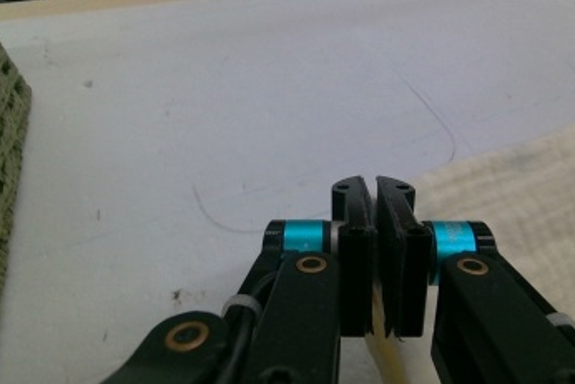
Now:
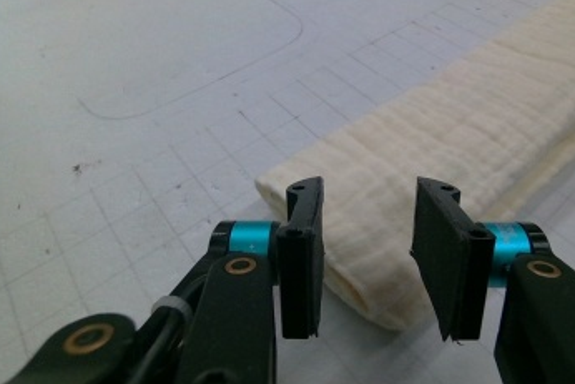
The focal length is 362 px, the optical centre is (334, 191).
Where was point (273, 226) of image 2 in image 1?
on the gripper
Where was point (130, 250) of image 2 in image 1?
out of view
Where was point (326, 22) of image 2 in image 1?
[481, 149]
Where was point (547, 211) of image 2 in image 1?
out of view
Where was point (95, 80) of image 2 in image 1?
[215, 164]
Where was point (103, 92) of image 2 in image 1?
[222, 184]
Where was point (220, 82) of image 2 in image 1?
hidden
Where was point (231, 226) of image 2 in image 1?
on the gripper
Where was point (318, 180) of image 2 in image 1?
on the gripper
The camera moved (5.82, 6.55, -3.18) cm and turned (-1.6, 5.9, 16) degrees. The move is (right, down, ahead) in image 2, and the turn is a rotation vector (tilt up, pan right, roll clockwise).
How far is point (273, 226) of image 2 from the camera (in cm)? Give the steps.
Same point in image 1: it moves with the camera, so can't triangulate
Estimated depth ≈ 8.6 cm
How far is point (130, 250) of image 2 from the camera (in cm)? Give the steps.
Same point in image 1: out of view, so can't triangulate
Estimated depth ≈ 14.3 cm
